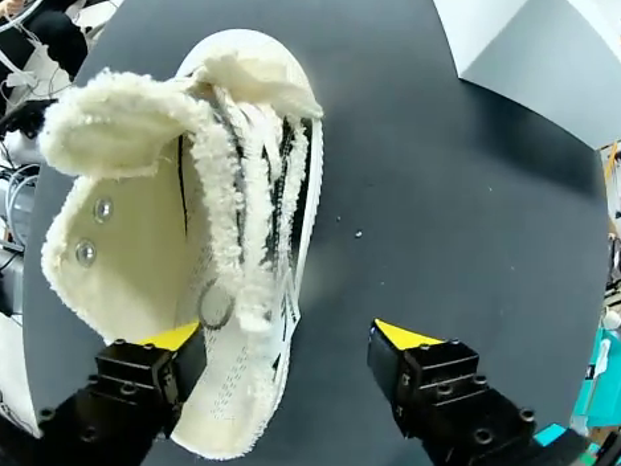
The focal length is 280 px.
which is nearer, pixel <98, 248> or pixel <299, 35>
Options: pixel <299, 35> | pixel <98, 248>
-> pixel <98, 248>
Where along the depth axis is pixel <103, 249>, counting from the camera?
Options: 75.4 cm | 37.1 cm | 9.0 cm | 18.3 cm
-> 9.0 cm
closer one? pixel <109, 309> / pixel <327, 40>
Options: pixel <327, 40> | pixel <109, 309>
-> pixel <109, 309>
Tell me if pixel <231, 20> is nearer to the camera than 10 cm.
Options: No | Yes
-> No
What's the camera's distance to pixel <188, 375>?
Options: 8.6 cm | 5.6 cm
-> 8.6 cm
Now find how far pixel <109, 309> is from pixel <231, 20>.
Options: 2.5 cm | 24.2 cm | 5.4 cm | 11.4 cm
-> 24.2 cm
